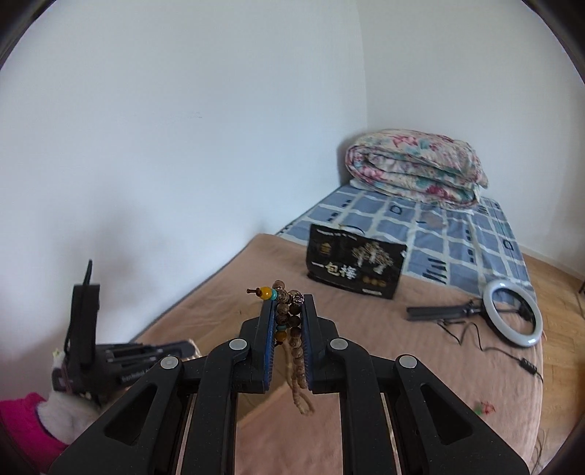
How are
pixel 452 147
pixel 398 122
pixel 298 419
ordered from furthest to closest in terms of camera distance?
pixel 398 122, pixel 452 147, pixel 298 419

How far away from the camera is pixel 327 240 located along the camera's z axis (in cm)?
52.3

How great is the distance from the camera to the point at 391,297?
19.44 inches

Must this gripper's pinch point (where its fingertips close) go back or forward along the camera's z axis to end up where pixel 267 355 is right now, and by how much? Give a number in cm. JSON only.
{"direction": "back", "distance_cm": 5.4}

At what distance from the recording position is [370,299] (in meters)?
0.511

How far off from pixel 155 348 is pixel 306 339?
0.732ft

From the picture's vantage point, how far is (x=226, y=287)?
1.908 ft

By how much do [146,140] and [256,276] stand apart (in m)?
0.447

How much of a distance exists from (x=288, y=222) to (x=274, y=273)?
329mm

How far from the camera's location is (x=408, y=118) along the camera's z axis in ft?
3.738

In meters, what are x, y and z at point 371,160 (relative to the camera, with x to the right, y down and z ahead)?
(0.414, -0.407, 1.010)

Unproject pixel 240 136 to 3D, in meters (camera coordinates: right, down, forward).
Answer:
(-0.134, -0.301, 0.579)

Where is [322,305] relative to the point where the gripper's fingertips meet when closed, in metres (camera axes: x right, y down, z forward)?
(0.080, 0.111, 0.384)

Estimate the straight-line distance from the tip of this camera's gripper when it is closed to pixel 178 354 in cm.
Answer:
17.8

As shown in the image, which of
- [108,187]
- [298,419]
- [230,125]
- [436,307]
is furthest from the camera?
[230,125]

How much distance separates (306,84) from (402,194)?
27.13 inches

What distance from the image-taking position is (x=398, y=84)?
104.7 centimetres

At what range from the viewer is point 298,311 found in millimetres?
117

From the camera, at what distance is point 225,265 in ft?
2.204

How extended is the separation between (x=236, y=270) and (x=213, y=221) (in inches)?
6.09

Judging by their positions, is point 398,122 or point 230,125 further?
point 398,122

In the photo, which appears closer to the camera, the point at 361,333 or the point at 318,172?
the point at 361,333

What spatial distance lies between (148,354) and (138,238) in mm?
330

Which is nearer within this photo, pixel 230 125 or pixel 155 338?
pixel 155 338

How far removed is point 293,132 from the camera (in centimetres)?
75.6

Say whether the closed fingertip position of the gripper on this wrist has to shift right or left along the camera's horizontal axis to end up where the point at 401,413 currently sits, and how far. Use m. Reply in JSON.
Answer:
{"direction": "right", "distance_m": 0.034}

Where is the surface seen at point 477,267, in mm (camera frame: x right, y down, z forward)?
(636, 83, 554)
